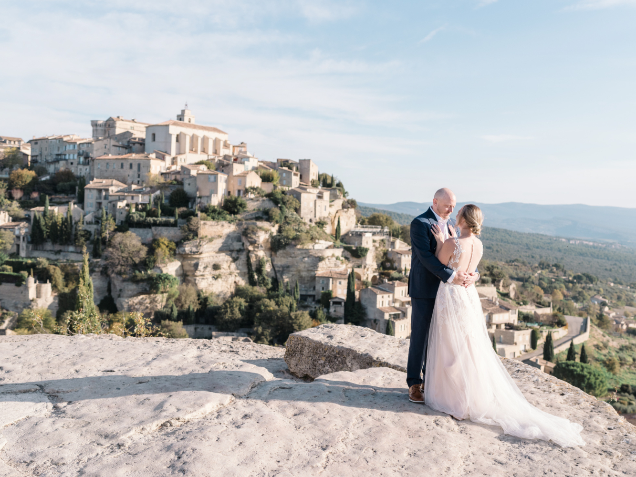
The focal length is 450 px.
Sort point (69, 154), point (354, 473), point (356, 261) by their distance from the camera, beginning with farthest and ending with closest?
1. point (69, 154)
2. point (356, 261)
3. point (354, 473)

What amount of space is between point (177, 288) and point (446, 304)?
32.3 meters

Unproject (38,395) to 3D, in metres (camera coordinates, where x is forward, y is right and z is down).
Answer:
(3.28, -2.06, 1.15)

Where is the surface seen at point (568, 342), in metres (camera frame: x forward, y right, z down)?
(38.77, 21.76, 9.06)

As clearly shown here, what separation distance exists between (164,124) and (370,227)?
77.4ft

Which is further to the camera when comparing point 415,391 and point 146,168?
point 146,168

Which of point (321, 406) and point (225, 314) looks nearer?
point (321, 406)

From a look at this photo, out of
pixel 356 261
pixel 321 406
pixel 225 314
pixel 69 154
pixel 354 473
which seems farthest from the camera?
pixel 69 154

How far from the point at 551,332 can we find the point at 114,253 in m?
36.6

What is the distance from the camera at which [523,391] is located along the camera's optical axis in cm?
372

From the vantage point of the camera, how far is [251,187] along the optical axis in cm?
3803

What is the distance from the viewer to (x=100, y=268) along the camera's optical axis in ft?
108

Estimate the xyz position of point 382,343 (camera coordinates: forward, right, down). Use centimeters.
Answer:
(484, 70, 114)

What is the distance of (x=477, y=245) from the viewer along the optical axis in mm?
3402

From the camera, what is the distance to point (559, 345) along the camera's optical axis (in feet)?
125

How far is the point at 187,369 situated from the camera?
4.08 metres

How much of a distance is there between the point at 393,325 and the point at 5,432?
2884 centimetres

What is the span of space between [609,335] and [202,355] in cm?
5583

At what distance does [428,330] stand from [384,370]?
0.72 meters

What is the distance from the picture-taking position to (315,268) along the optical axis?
35.7 meters

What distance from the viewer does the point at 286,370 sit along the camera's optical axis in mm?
4961

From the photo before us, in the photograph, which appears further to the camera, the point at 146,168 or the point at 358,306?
the point at 146,168

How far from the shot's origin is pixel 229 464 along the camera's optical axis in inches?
90.4
